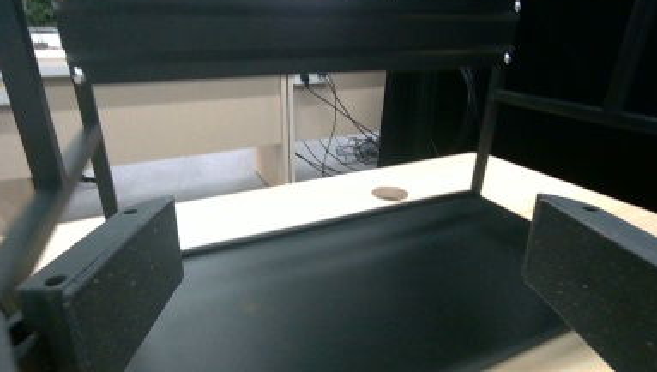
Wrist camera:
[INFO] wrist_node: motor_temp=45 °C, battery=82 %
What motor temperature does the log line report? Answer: The log line reports a motor temperature of 45 °C.
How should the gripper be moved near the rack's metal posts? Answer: Slowly, without bumping the posts.
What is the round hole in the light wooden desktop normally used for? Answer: Passing cables through the desk.
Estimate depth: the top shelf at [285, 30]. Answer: 259 mm
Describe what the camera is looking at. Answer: The camera looks into a black metal rack with a dark, empty flat surface at the bottom and a dark panel across the top. Two dark gripper fingers reach in from the left and right sides. Behind the rack there is a light wood surface, pale panels and some loose cables.
